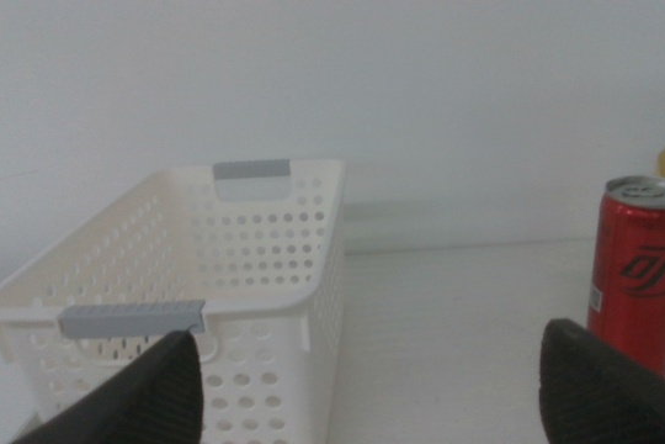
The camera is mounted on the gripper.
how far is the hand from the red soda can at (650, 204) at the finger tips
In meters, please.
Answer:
0.278 metres
